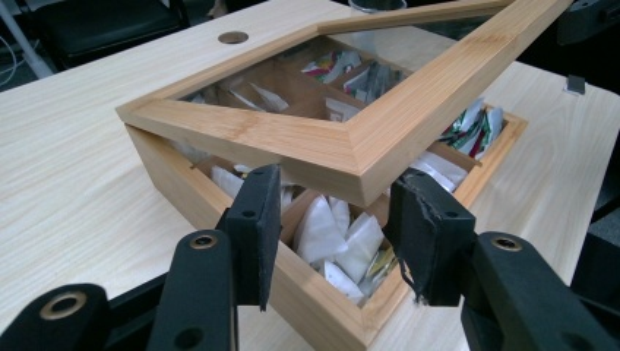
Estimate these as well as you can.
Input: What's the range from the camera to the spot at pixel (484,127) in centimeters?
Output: 25.1 cm
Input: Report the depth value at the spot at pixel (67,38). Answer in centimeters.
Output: 95.4 cm
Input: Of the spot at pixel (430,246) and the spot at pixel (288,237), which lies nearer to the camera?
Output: The spot at pixel (430,246)
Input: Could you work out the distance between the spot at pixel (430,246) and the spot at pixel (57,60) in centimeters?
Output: 124.5 cm
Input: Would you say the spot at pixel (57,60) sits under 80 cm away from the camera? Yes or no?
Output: No
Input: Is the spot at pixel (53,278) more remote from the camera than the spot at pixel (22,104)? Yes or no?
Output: No
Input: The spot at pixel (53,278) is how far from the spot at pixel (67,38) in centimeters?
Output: 102.7 cm
